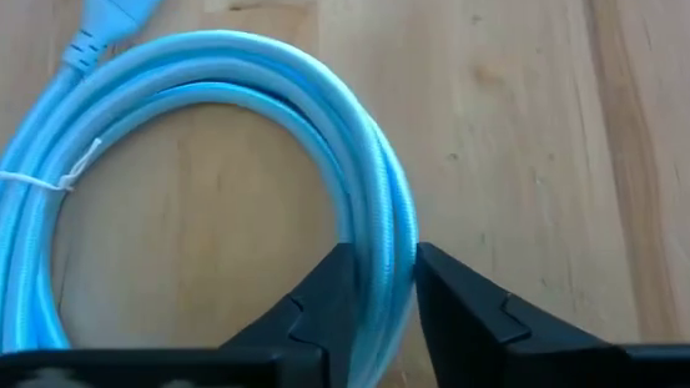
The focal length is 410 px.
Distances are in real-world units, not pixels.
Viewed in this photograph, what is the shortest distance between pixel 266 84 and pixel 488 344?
9.8cm

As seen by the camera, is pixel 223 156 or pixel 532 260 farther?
pixel 223 156

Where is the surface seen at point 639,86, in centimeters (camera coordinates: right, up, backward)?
(8.7, 3.2, -11.7)

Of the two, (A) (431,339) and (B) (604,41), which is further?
(B) (604,41)

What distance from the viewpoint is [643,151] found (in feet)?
0.368

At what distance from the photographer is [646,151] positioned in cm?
11.2

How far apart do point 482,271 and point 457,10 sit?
0.276 feet

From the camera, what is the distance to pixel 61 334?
0.124m

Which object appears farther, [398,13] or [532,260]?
[398,13]

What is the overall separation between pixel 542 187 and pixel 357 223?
54mm

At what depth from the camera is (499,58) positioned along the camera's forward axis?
0.413 ft

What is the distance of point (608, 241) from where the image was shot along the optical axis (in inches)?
4.26

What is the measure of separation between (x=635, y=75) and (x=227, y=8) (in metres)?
0.136

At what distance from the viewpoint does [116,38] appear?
0.480ft

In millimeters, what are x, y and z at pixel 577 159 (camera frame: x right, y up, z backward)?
(67, 10, -115)

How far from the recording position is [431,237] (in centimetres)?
11.6

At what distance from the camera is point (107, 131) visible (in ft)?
0.446

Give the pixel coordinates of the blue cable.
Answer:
(182, 80)
